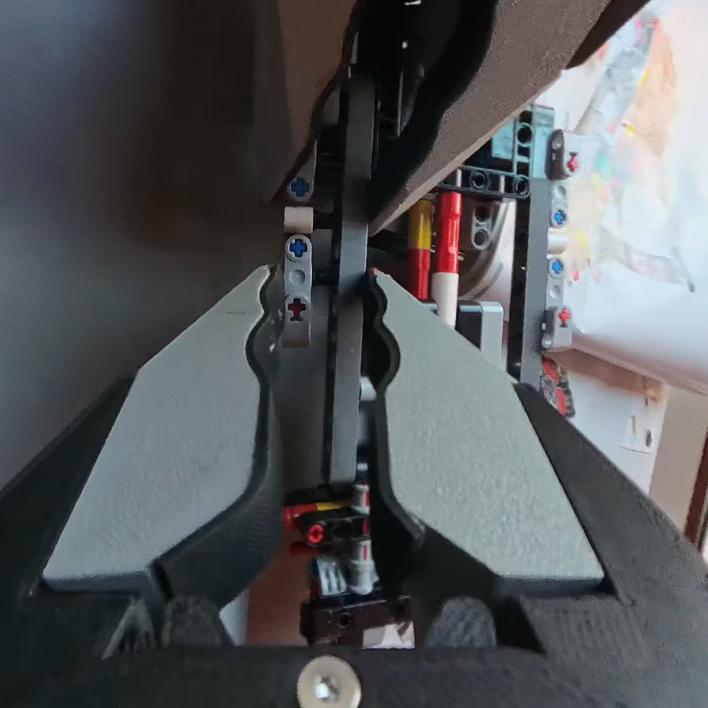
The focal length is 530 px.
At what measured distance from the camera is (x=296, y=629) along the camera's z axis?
0.210 m

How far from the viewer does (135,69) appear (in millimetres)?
150

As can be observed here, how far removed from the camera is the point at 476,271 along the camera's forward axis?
191mm

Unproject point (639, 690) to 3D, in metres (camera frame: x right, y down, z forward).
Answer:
(0.029, 0.034, 0.057)

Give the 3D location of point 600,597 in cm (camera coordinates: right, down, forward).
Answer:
(2.8, 2.8, 6.5)

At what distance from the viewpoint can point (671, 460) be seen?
0.348 meters

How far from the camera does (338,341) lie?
0.487ft

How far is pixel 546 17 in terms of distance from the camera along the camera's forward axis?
0.109 meters

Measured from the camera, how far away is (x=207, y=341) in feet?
0.340

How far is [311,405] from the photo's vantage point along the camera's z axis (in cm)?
19.9

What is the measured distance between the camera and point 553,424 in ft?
0.292

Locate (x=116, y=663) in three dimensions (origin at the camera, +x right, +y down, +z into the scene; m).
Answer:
(-0.024, 0.030, 0.052)
